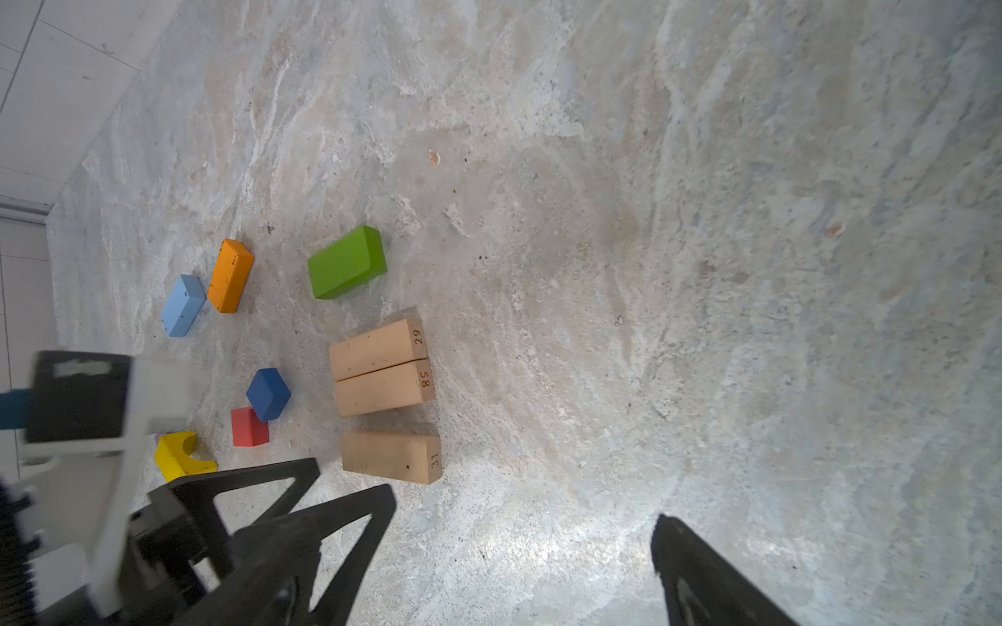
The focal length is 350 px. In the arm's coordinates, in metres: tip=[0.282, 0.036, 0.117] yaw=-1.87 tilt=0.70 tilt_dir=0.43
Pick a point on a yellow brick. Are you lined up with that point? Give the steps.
Yellow brick: pixel (180, 459)
Spot straight below the gripper: (575, 445)
Offset right in the picture ≈ -0.375 m
Offset up in the picture ≈ -0.051 m
Picture right, in the arm's axes = (cos(yaw), sin(yaw)) = (cos(-1.87), sin(-1.87)) = (-0.295, -0.956)
Picture up, in the arm's axes = (-sin(yaw), cos(yaw)) = (0.956, -0.295)
Move = offset right × picture right + offset up × picture up = -0.375 × (-0.295, -0.956) + (-0.051) × (0.956, -0.295) = (0.062, 0.374) m
Target = tip + move = (0.282, 0.036) + (0.062, 0.374) = (0.344, 0.410) m
Distance to move = √(0.062² + 0.374²) = 0.379 m
Lined up (within 0.02 m)? 0.379 ≥ 0.02, so no
